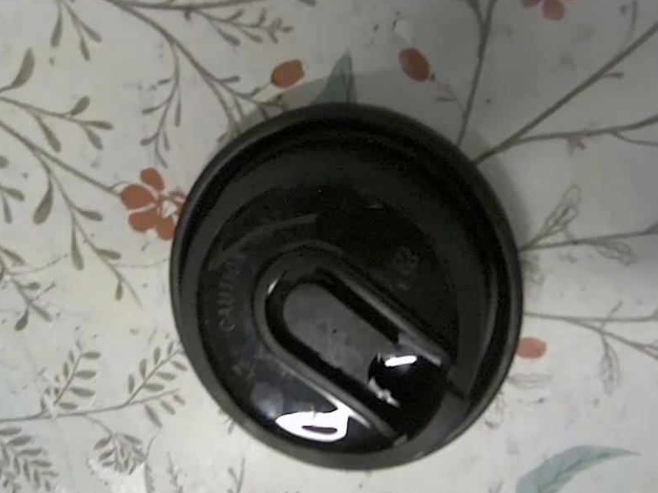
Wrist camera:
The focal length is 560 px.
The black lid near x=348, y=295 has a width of 8.4 centimeters.
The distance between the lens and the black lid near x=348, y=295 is 12.9 centimeters.
